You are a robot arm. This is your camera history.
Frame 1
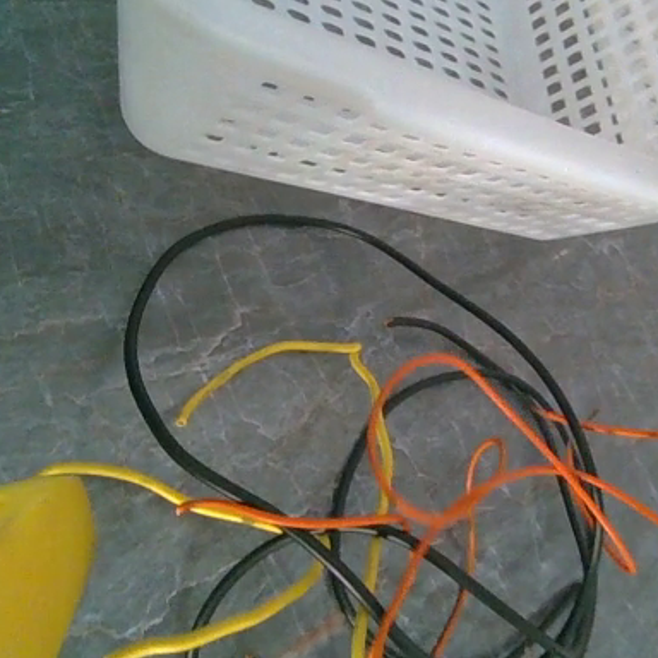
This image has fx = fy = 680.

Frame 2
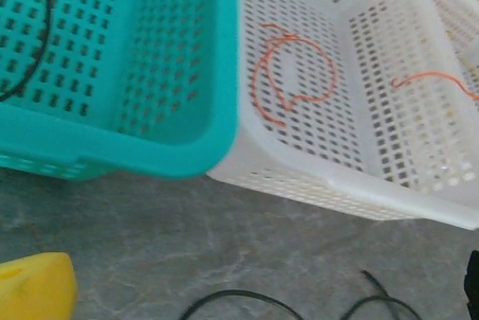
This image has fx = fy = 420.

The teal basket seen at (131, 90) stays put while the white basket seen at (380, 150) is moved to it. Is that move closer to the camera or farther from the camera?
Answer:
closer
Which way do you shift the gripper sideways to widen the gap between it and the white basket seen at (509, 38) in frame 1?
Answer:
left
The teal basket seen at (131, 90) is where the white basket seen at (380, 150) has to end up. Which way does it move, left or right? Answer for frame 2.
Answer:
left
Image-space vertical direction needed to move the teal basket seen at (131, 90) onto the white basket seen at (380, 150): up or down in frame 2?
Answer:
down
